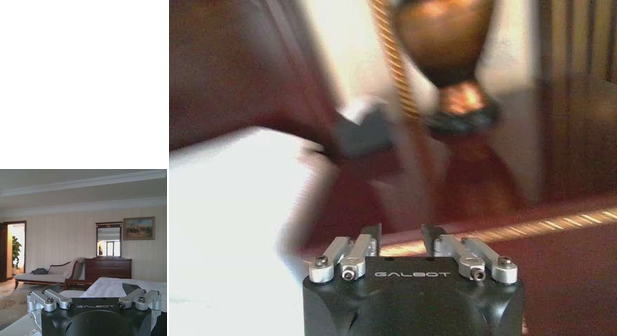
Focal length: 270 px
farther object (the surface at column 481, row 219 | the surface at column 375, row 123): The surface at column 375, row 123
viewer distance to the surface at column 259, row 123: 29.5 in
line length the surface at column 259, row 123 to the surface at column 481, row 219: 25.2 in
